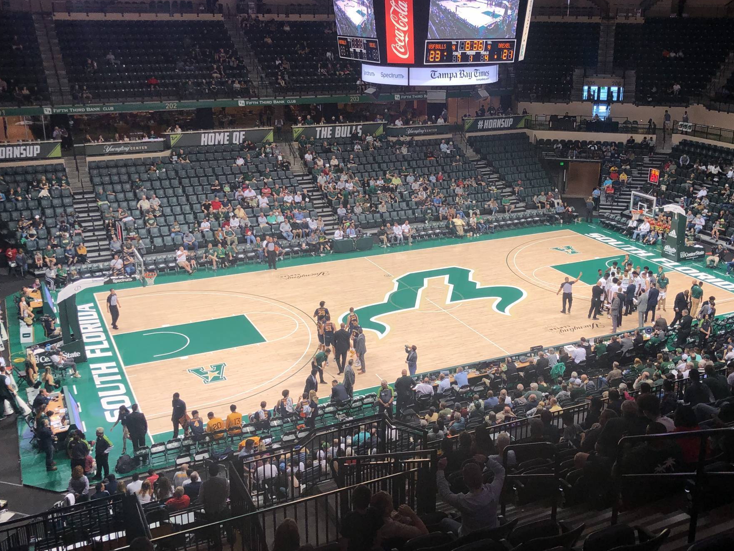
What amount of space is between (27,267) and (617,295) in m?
19.3

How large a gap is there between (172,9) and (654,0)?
26029 mm

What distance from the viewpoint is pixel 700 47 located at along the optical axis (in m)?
39.0

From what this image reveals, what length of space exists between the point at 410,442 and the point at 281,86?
90.7 ft

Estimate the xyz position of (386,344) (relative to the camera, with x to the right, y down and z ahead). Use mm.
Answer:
(558, 1935, 21352)

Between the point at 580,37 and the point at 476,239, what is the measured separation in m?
16.6

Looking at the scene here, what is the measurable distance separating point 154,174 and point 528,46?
21.8 metres

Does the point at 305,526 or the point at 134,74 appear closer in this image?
the point at 305,526

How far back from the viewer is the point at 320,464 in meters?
10.5

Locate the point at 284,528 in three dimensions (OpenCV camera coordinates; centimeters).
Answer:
(-65, 201, 615)

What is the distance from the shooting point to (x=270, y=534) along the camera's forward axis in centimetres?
886

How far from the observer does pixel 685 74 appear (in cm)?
3852

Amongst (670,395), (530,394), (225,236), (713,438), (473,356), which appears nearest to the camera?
(713,438)

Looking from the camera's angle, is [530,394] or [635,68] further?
[635,68]

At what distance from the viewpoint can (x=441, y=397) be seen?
16218mm

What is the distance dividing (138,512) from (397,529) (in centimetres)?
367

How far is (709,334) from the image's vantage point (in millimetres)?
19494

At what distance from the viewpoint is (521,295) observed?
25.0 metres

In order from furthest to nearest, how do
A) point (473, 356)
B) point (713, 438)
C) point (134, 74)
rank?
1. point (134, 74)
2. point (473, 356)
3. point (713, 438)

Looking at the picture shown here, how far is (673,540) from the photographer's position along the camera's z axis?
6284 millimetres

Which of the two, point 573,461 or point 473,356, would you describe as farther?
point 473,356

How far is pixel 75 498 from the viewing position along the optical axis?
13.2m

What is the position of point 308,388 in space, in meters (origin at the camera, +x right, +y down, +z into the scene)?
(-1.29, 2.51, 17.07)
